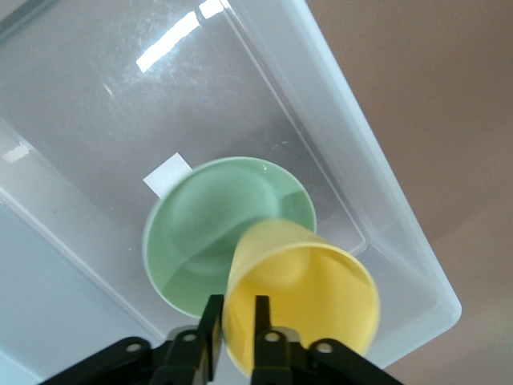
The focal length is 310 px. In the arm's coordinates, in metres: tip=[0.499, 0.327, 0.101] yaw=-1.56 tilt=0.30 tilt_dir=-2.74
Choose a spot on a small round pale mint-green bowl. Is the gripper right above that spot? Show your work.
Small round pale mint-green bowl: pixel (217, 228)
Where the gripper would land: (234, 253)
Gap right in the image: about -0.012 m
Gap up in the image: about 0.001 m
Image right, in the arm's axes = (cos(yaw), sin(yaw)) = (cos(-1.56), sin(-1.56)) = (0.011, -1.000)
Image up, in the arm's axes = (-sin(yaw), cos(yaw)) = (1.000, 0.011)
Move = gap right * image right + gap up * image up = -0.012 * (0.011, -1.000) + 0.001 * (1.000, 0.011) = (0.001, 0.012) m
Goal = tip + move = (0.499, 0.327) + (0.001, 0.012) = (0.500, 0.339) m
Length of the move = sqrt(0.001^2 + 0.012^2) = 0.012 m
Lined up (within 0.02 m)? 0.012 < 0.02, so yes
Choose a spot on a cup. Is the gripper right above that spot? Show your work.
Cup: pixel (304, 289)
Where the gripper would land: (234, 253)
Gap right in the image: about 0.048 m
Gap up in the image: about -0.027 m
Image right, in the arm's axes = (cos(yaw), sin(yaw)) = (cos(-1.56), sin(-1.56)) = (0.011, -1.000)
Image up, in the arm's axes = (-sin(yaw), cos(yaw)) = (1.000, 0.011)
Move = gap right * image right + gap up * image up = 0.048 * (0.011, -1.000) + (-0.027) * (1.000, 0.011) = (-0.026, -0.048) m
Goal = tip + move = (0.499, 0.327) + (-0.026, -0.048) = (0.473, 0.279) m
Length of the move = sqrt((-0.026)^2 + (-0.048)^2) = 0.055 m
Lined up (within 0.02 m)? 0.055 >= 0.02, so no
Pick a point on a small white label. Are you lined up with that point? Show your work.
Small white label: pixel (167, 176)
Where the gripper would land: (234, 253)
Gap right in the image: about -0.047 m
Gap up in the image: about 0.047 m
Image right, in the arm's axes = (cos(yaw), sin(yaw)) = (cos(-1.56), sin(-1.56)) = (0.011, -1.000)
Image up, in the arm's axes = (-sin(yaw), cos(yaw)) = (1.000, 0.011)
Move = gap right * image right + gap up * image up = -0.047 * (0.011, -1.000) + 0.047 * (1.000, 0.011) = (0.046, 0.048) m
Goal = tip + move = (0.499, 0.327) + (0.046, 0.048) = (0.545, 0.375) m
Length of the move = sqrt(0.046^2 + 0.048^2) = 0.066 m
Lined up (within 0.02 m)? 0.066 >= 0.02, so no
